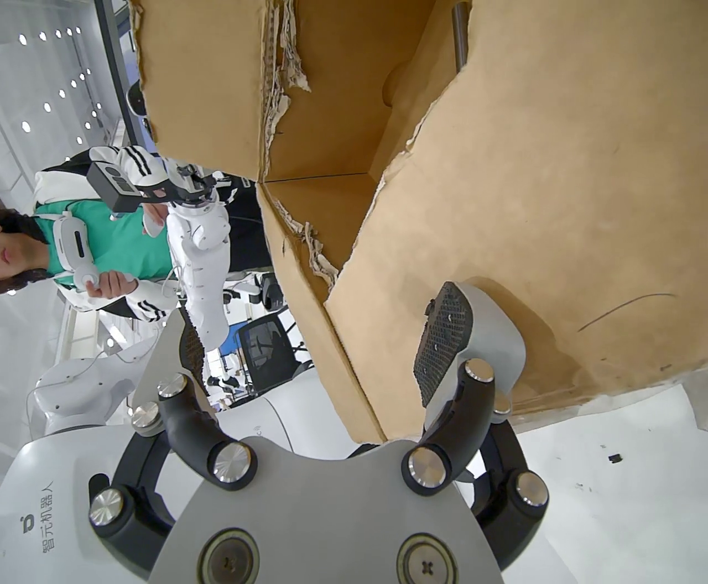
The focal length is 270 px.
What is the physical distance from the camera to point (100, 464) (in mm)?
341

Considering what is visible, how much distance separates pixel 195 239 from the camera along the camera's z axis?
19.30 inches

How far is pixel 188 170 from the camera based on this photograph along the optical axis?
36.6 centimetres

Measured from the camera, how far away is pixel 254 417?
1.569 ft

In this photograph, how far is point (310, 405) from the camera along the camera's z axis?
0.483 meters

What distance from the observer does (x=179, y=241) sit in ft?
1.597

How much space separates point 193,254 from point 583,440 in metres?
0.610

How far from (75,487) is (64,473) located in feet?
0.091

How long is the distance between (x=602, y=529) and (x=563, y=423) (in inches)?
4.08

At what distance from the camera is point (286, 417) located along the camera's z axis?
47.3cm

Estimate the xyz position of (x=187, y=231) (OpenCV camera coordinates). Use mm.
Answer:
(-277, -101, 477)

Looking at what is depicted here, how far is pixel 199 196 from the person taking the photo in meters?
0.405

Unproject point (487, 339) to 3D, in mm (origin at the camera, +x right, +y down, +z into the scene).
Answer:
(46, 16, 83)

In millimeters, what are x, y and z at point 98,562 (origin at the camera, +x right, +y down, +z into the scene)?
(-272, 308, 264)

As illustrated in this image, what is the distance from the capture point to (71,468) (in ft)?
1.066
